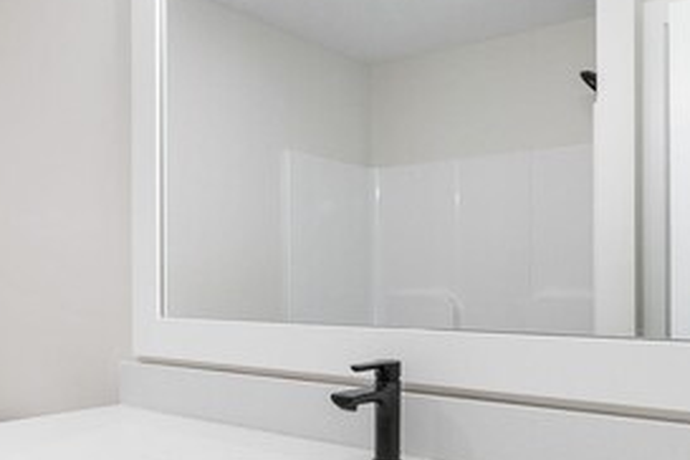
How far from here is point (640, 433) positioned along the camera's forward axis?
3.09ft

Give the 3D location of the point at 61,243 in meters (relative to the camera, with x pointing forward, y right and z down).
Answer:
(1.85, -0.75, 0.04)

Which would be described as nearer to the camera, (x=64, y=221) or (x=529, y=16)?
(x=529, y=16)

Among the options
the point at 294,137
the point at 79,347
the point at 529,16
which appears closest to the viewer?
the point at 529,16

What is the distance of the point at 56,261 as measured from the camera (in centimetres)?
186

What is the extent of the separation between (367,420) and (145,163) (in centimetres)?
80

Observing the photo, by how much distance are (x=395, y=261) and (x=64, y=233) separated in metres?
1.02

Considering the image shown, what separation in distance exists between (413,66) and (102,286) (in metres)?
0.95

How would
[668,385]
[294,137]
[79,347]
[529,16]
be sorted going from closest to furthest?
1. [668,385]
2. [529,16]
3. [294,137]
4. [79,347]

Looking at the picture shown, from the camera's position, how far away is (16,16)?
2049 millimetres

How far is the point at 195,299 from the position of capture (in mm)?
1513

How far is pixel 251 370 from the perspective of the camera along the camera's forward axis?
1.39 metres

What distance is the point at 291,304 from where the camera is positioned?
1367 mm

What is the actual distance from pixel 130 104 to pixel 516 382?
3.69 feet

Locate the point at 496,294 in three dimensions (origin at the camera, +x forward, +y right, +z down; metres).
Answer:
(1.13, 0.23, 0.10)

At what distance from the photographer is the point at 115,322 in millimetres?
1685

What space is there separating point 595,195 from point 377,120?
1.33 feet

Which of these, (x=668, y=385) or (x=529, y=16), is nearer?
(x=668, y=385)

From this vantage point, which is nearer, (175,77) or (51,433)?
(51,433)

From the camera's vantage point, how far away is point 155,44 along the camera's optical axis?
1.62m

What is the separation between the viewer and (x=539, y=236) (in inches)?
43.4

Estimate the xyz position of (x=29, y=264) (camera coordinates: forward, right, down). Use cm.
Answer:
(194, -89, 10)

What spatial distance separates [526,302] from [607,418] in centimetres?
20
